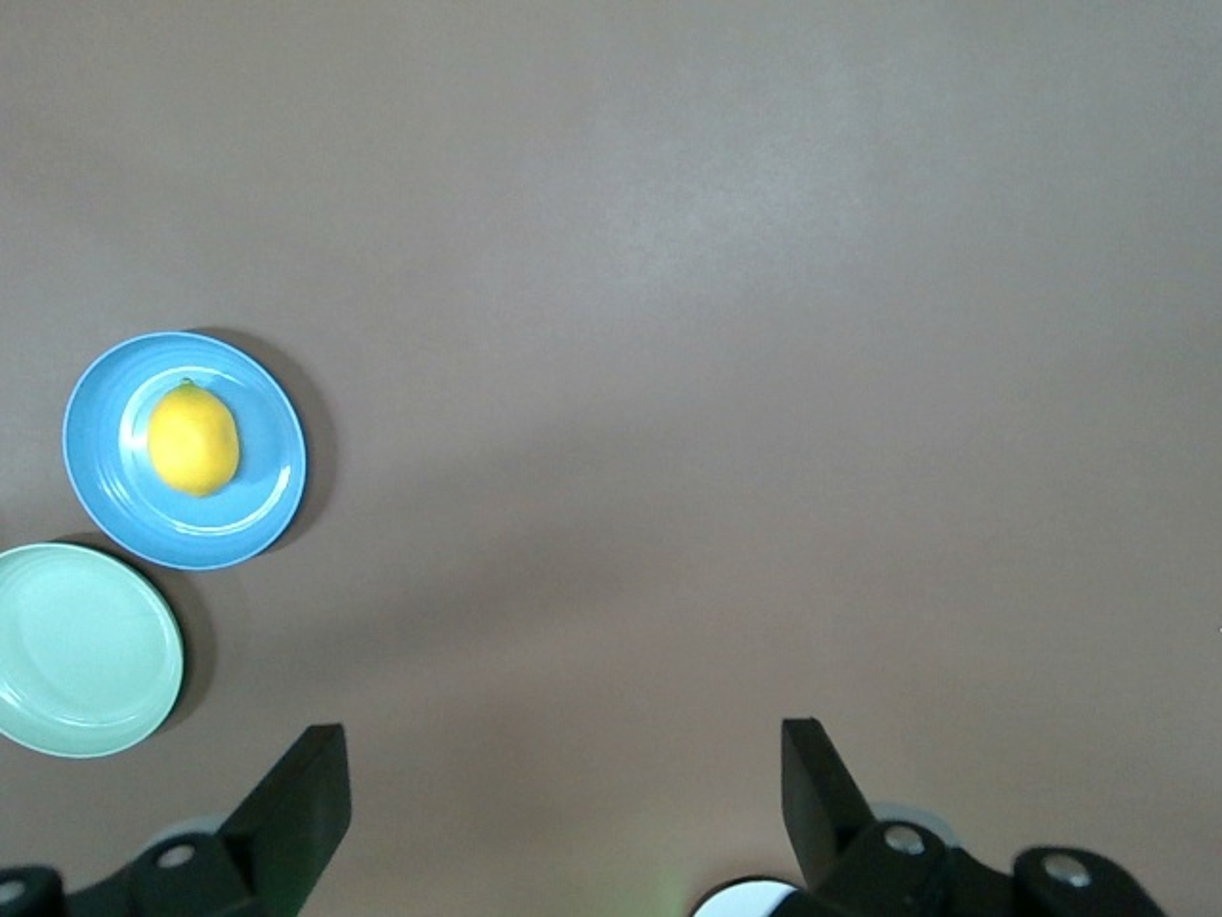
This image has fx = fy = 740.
Would it be wrong to call the lemon the smaller one compared with the blue plate near 167,526?
=> no
Which would use up less space in a suitcase: the blue plate near 167,526 or the lemon?
=> the lemon
A hand reaching in from which edge of the photo is less likely to knock the lemon, left or right?
=> right
In a left-to-right mirrored copy of this picture, which half holds the lemon: right or left?
=> right
